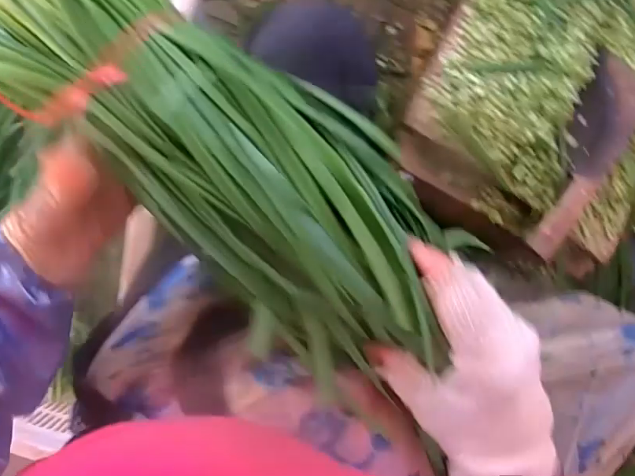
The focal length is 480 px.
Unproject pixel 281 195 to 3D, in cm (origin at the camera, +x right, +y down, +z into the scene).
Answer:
(-1.7, -2.0, 22.9)

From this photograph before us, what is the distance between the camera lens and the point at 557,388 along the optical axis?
392 millimetres

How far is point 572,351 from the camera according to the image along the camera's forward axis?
15.91 inches

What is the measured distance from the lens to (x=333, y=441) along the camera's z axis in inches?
10.51

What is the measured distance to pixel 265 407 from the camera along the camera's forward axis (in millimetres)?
274

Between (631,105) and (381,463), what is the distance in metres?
0.557

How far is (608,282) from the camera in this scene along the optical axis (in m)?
0.727

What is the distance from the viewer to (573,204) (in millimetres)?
526

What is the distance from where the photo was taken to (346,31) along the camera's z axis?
800 mm

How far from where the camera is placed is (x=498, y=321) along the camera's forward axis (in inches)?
9.62

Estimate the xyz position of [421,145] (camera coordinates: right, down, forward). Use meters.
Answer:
(0.129, -0.115, 0.576)

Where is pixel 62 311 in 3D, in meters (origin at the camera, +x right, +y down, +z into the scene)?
(-0.163, 0.043, 0.277)

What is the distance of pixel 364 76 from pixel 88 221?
0.624m

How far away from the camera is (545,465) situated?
24.3cm
